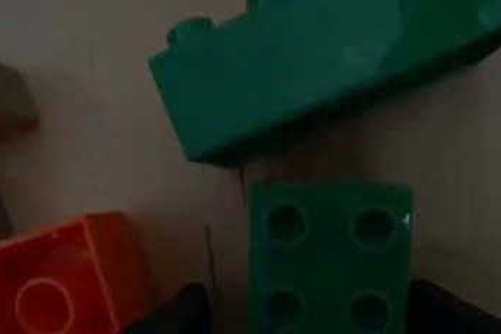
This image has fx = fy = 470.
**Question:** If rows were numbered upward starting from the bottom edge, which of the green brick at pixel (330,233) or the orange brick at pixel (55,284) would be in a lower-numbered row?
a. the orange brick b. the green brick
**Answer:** a

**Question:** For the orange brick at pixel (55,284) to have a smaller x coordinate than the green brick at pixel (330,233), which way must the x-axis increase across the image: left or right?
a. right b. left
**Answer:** a

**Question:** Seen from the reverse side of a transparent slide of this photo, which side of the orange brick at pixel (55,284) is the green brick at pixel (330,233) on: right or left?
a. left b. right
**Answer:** a

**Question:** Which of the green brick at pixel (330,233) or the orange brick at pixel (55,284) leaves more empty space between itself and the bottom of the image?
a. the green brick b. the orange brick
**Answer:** a

